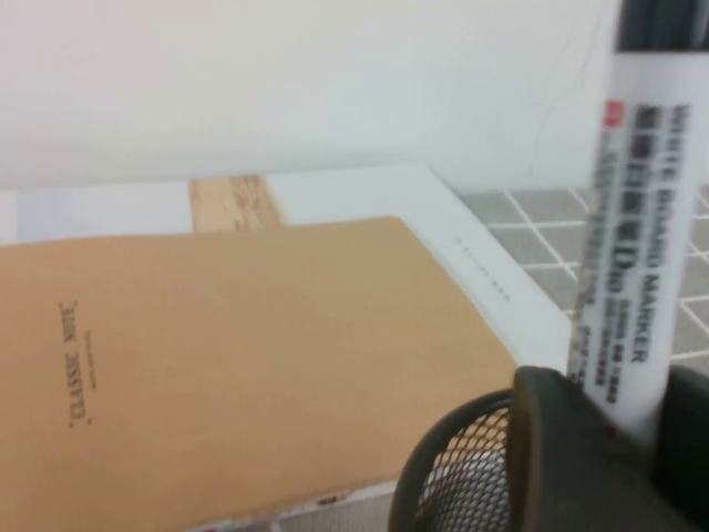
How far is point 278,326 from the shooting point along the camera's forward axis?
28.2 centimetres

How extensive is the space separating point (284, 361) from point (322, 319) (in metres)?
0.032

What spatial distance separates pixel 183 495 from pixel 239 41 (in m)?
0.224

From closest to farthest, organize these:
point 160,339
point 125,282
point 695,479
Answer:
1. point 695,479
2. point 160,339
3. point 125,282

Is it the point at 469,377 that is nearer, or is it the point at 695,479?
the point at 695,479

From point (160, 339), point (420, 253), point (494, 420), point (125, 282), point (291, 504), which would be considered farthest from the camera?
point (420, 253)

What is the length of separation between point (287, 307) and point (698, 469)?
0.701ft

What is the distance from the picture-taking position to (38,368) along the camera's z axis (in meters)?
0.249

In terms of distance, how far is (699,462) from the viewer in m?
0.093

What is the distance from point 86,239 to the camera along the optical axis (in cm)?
31.9

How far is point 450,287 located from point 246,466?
0.460 ft

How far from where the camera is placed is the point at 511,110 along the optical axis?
1.319 feet

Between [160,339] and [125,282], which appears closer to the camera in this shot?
[160,339]

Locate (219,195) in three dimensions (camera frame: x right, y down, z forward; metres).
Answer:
(-0.072, -0.045, 0.377)

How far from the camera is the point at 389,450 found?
9.31 inches

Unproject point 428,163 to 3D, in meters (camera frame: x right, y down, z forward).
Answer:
(0.049, -0.069, 0.414)

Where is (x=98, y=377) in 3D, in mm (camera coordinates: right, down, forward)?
(-92, 37, 248)

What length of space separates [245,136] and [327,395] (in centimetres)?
17.7

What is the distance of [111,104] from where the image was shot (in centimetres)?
34.3

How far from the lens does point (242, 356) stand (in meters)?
0.265

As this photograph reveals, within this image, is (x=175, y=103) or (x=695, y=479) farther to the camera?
(x=175, y=103)

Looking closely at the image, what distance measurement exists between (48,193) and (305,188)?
13.8cm

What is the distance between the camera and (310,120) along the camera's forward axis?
14.76 inches
